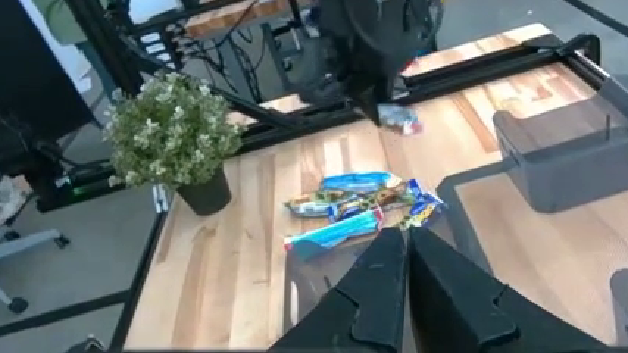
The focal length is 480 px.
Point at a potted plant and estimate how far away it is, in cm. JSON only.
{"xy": [172, 134], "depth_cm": 62.7}
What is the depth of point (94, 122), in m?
3.399
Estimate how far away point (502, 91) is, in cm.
82.7
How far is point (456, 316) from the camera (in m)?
0.070
